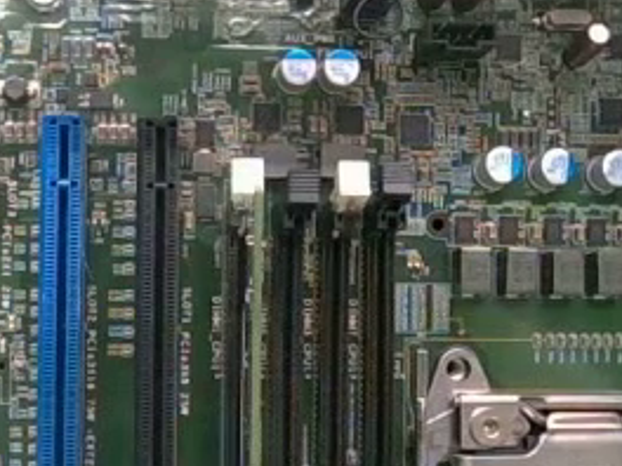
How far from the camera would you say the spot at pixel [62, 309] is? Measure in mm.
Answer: roughly 194 millimeters
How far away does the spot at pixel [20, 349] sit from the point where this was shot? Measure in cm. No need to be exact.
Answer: roughly 20 centimeters
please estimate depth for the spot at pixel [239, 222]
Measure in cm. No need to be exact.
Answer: roughly 20 centimeters
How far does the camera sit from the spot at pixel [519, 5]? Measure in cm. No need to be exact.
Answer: roughly 23 centimeters
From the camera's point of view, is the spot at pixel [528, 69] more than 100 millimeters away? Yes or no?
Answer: yes
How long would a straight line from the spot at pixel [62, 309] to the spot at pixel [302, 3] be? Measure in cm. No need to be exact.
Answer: roughly 9 centimeters
